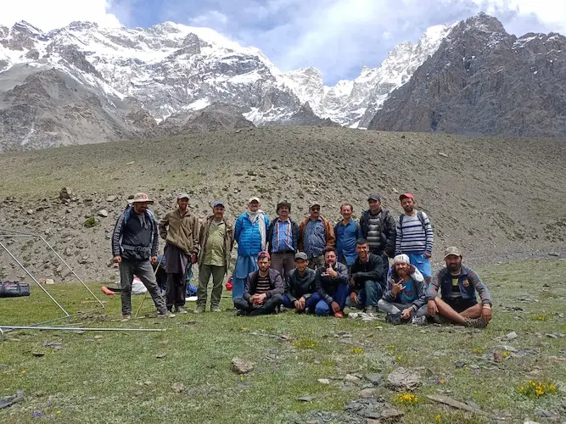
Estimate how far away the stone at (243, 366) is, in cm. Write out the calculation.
Edges: (231, 365), (253, 365)
Physical span: about 31.1 cm
Span in the image = 253 - 231 = 22 px
Focal length: about 460 px
Distance = focal length * physical span / span in the image = 460 * 31.1 / 22 = 650.3 cm
